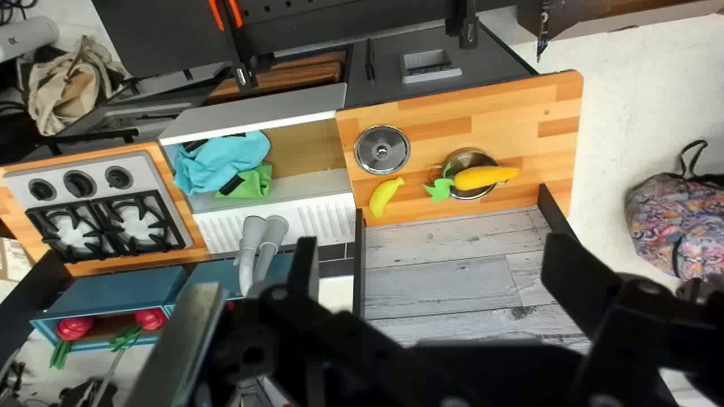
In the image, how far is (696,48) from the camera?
1.173 metres

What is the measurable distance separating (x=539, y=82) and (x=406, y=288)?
0.386m

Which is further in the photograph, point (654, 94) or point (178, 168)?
point (654, 94)

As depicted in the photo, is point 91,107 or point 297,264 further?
point 91,107

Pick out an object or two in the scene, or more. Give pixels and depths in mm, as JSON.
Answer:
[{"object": "ribbed drainboard", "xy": [328, 219], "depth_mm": 808}, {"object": "metal lid", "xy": [382, 149], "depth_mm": 717}]

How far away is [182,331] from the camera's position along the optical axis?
9.4 cm

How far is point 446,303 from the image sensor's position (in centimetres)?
62.7

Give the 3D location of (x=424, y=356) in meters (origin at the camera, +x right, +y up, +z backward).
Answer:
(0.012, -0.029, -0.080)

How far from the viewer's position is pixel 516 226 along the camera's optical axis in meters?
0.735

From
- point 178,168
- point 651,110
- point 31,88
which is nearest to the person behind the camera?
point 178,168

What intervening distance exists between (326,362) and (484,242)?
2.185 ft

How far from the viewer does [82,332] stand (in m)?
0.784

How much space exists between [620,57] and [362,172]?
93.9 cm

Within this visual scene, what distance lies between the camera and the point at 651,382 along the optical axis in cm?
7.3

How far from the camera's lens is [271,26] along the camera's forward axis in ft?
1.801

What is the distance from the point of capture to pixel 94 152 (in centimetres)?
75.0

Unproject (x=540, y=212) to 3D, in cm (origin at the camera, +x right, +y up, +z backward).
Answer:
(32.4, -1.4, -75.4)

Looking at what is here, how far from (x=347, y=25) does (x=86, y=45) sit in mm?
998
